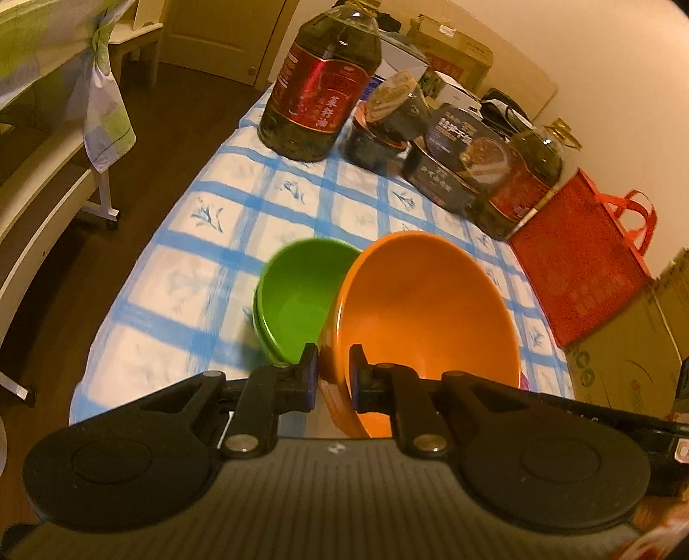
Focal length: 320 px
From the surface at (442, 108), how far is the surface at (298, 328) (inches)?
approx 21.7 in

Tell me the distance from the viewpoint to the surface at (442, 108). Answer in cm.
About 59.5 cm from the camera.

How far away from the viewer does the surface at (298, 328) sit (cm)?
It's about 34.3 cm away.

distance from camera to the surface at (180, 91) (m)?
About 1.367 m from the camera.

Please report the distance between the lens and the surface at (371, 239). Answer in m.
Roughly 0.525 m.

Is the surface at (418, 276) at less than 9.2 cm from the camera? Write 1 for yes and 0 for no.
0

